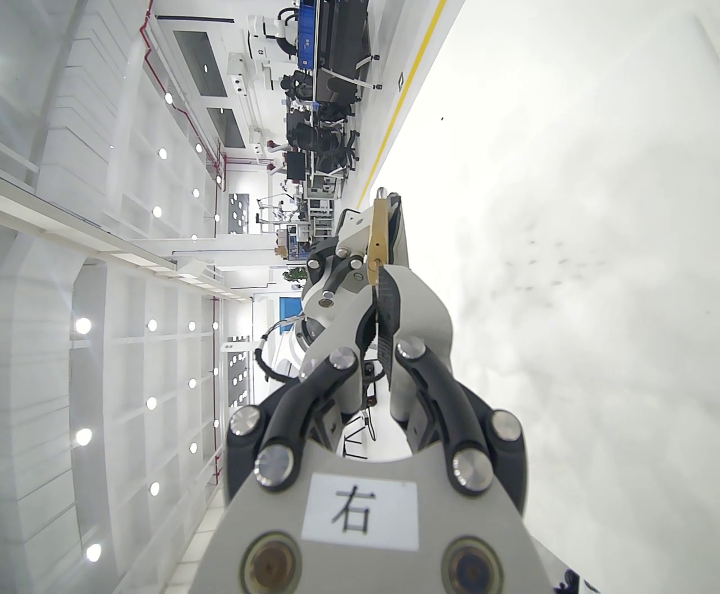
Q1. Depth reading at the point at (133, 399)? Answer in cm. Answer in JSON.
A1. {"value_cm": 451.8}

Q2. For the point at (593, 485) and the point at (262, 445), which is farther from the camera? Answer in JSON.
A2. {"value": "point at (593, 485)"}

Q3. Let me know the depth of the point at (626, 242). Answer in cm. Answer in JSON.
A3. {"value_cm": 16.9}

